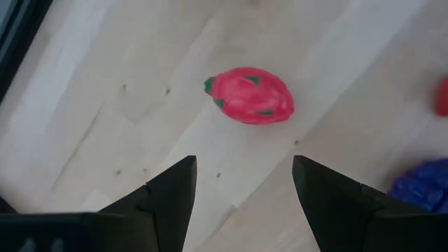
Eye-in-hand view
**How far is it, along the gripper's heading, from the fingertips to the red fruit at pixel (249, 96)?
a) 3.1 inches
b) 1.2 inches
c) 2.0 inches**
a)

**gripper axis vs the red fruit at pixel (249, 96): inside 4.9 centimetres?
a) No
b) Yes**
b)

